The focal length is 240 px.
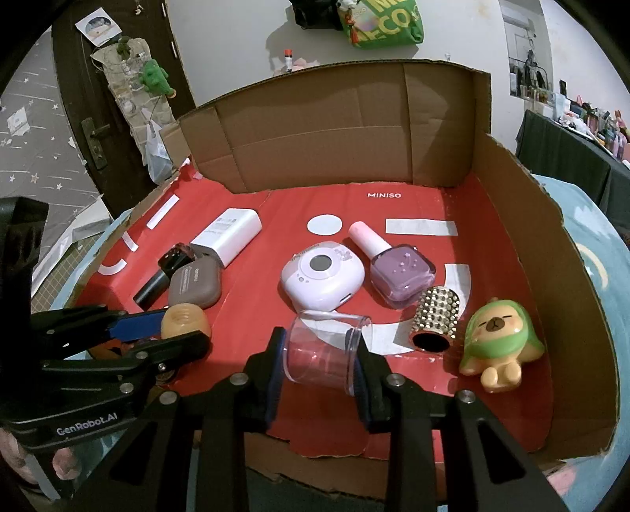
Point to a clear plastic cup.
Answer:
(324,352)

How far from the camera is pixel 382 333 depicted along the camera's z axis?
0.14 metres

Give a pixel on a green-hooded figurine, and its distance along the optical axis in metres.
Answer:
(498, 347), 0.082 metres

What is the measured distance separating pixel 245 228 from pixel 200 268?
0.06m

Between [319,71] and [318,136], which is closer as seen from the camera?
[319,71]

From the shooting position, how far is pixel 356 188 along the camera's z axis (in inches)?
9.85

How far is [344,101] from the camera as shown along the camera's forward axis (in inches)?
7.49

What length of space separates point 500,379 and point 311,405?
0.09m

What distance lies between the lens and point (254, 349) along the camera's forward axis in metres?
0.14

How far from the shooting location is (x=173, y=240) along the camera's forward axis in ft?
0.78

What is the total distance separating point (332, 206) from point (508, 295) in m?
0.18

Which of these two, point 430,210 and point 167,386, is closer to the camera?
point 167,386

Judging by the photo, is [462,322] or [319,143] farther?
[319,143]

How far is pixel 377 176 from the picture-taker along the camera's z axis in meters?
0.24

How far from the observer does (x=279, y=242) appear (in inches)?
8.33

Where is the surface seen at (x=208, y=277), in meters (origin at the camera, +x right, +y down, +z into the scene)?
(-0.082, 0.003, 0.173)

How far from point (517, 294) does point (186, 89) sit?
165.2 cm

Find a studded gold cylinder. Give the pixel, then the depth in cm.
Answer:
[435,319], 10.9 cm

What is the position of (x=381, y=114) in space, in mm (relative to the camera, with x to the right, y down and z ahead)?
(64, -154, 191)

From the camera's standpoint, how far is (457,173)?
20.7 cm

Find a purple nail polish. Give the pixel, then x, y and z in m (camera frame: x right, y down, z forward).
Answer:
[393, 268], at (0.047, -0.003, 0.142)
